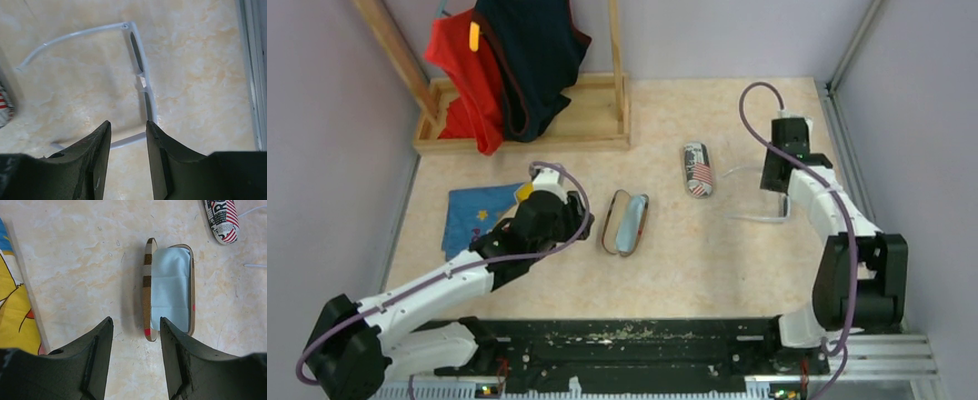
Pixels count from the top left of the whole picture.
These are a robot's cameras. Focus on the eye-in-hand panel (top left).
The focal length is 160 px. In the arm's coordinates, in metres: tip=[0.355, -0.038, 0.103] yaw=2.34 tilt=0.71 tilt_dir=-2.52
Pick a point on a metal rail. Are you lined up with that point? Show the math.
Metal rail: at (250, 62)
Spot straight below the gripper: (122, 104)
Offset right in the picture ≈ 0.200 m
Offset up in the picture ≈ 0.064 m
Picture right, in the arm's axes = (cos(yaw), sin(yaw)) = (cos(2.34), sin(2.34)) = (-0.696, 0.718)
Picture up, in the arm's axes = (-sin(yaw), cos(yaw)) = (-0.718, -0.696)
Move = offset right × picture right + offset up × picture up = 0.200 × (-0.696, 0.718) + 0.064 × (-0.718, -0.696) = (-0.185, 0.099) m
Target = tip + move = (0.355, -0.038) + (-0.185, 0.099) = (0.170, 0.061) m
Distance to move = √((-0.185)² + 0.099²) = 0.210 m
Lined up (within 0.02 m)? 0.210 ≥ 0.02, so no
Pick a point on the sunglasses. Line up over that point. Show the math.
Sunglasses: at (141, 71)
Spot straight below the gripper: (122, 104)
Offset right in the picture ≈ 0.027 m
Offset up in the picture ≈ 0.048 m
Picture right, in the arm's axes = (cos(yaw), sin(yaw)) = (cos(2.34), sin(2.34)) = (-0.696, 0.718)
Picture up, in the arm's axes = (-sin(yaw), cos(yaw)) = (-0.718, -0.696)
Move = offset right × picture right + offset up × picture up = 0.027 × (-0.696, 0.718) + 0.048 × (-0.718, -0.696) = (-0.053, -0.014) m
Target = tip + move = (0.355, -0.038) + (-0.053, -0.014) = (0.302, -0.052) m
Distance to move = √((-0.053)² + (-0.014)²) = 0.055 m
Lined up before the move (within 0.02 m)? 0.055 ≥ 0.02, so no
